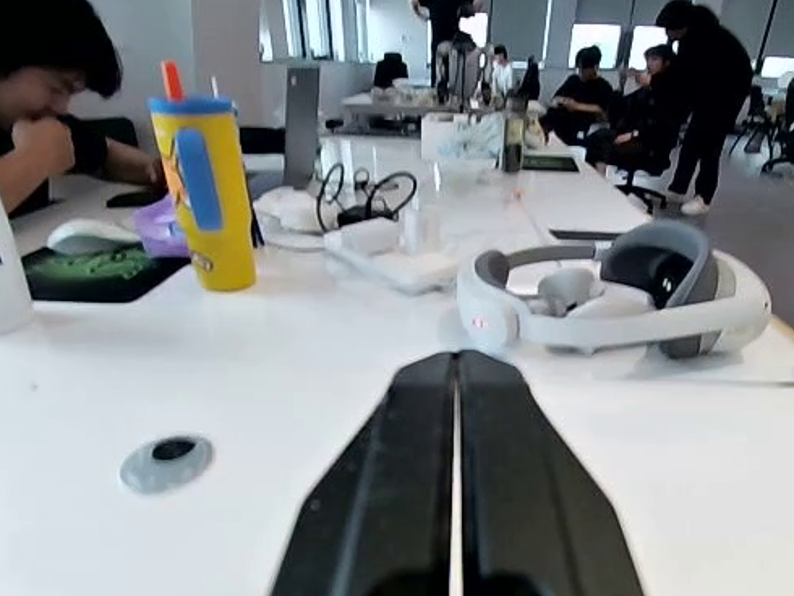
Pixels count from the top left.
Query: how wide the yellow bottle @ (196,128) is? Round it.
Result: 8 cm.
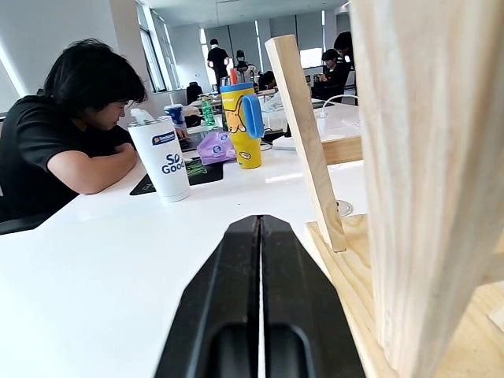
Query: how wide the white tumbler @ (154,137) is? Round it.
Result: 8 cm.
